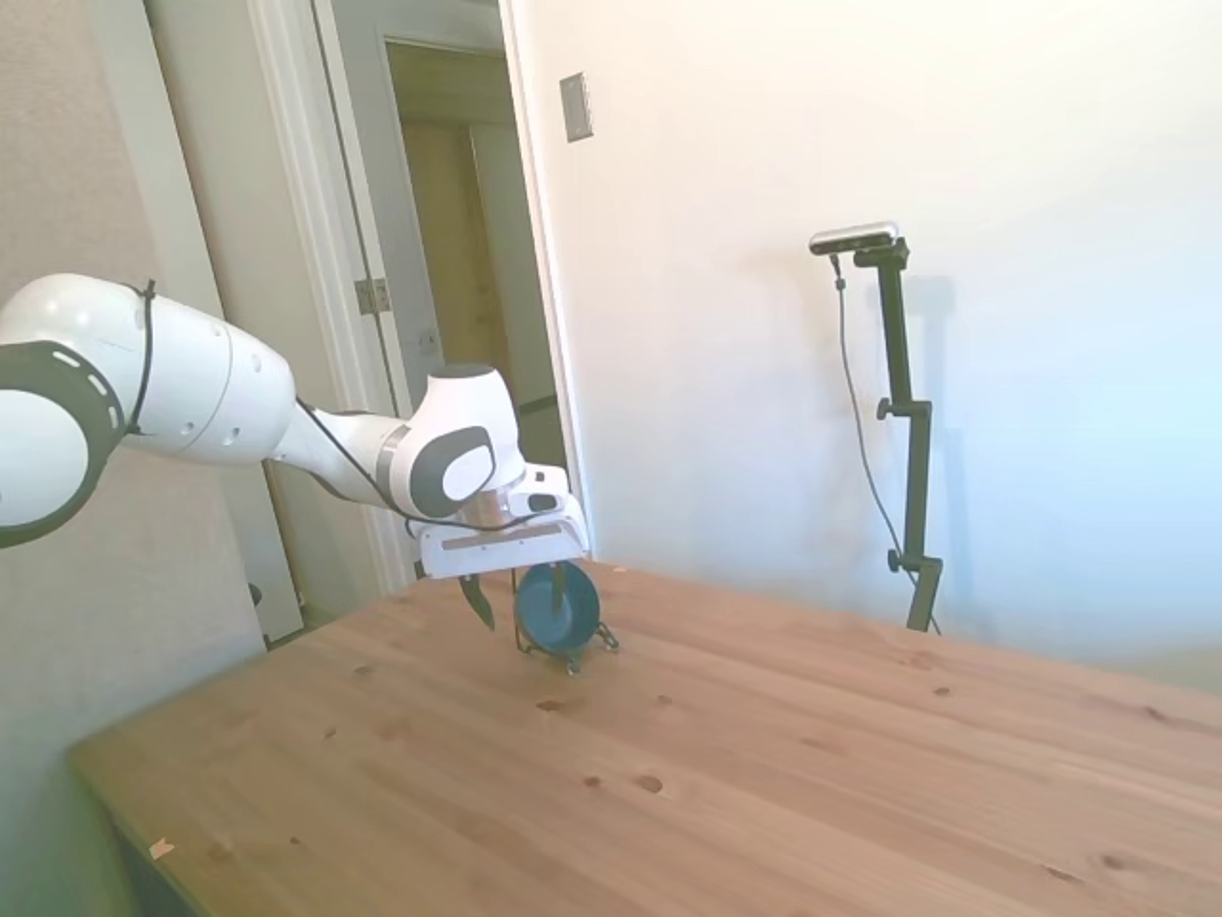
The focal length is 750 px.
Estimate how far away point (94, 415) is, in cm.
41.5
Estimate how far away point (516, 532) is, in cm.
87.7
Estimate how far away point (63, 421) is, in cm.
39.4
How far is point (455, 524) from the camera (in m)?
0.86
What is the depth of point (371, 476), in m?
0.74
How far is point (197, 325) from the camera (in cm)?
51.6
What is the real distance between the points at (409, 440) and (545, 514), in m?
0.19
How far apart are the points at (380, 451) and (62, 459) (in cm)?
35.0
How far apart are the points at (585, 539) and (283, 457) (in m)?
0.34
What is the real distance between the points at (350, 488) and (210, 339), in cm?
27.1
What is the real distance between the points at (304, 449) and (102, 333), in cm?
27.7
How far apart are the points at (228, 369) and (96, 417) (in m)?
0.12
